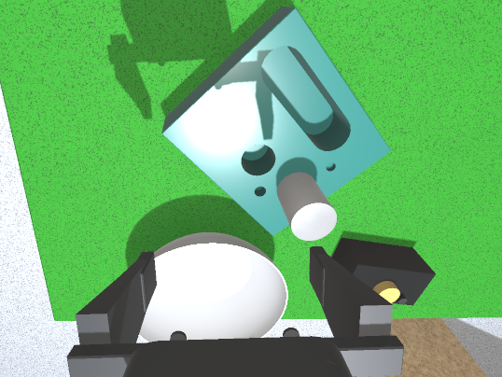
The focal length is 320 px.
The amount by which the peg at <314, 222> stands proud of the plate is 4.5 cm.
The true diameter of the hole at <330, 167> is 0.8 cm.
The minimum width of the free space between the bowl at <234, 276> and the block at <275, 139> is 1.7 cm.
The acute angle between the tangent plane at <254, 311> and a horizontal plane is 59 degrees.
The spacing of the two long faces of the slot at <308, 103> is 3.0 cm.
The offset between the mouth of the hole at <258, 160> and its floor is 2.8 cm.
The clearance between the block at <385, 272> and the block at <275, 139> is 8.4 cm.
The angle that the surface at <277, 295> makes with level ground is 68 degrees.
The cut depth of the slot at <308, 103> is 3.6 cm.
